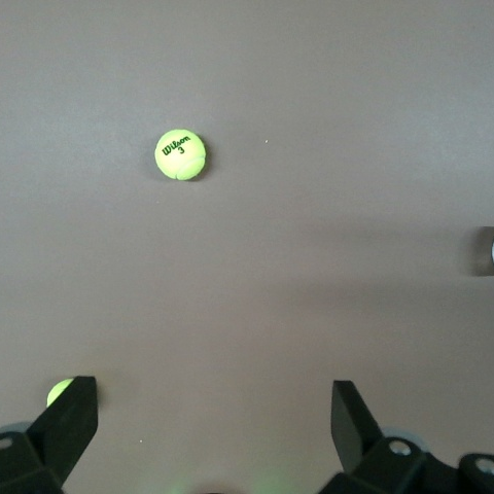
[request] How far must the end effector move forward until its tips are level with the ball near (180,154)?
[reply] Approximately 37.5 centimetres.
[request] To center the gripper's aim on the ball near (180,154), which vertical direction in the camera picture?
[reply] Looks like up.
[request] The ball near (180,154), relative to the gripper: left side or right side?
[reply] Easy: left.
